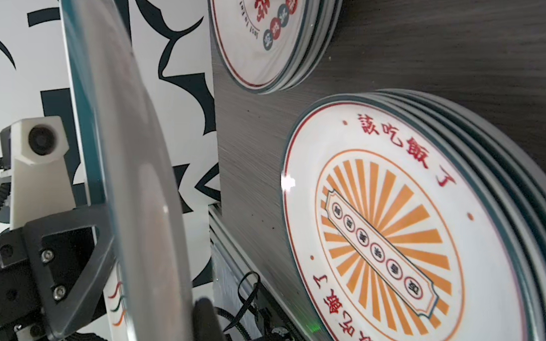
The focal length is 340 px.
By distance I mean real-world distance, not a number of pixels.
distance the spot at pixel [143, 64] and the spot at pixel [322, 192] -> Approximately 42.7 cm.
Now find how far the spot at pixel [309, 61] is from the spot at pixel [30, 232]. -> Looks like 23.3 cm.
I need to know which of the spot at pixel [180, 70] and the spot at pixel [30, 232] is farther from the camera. -> The farther one is the spot at pixel [180, 70].
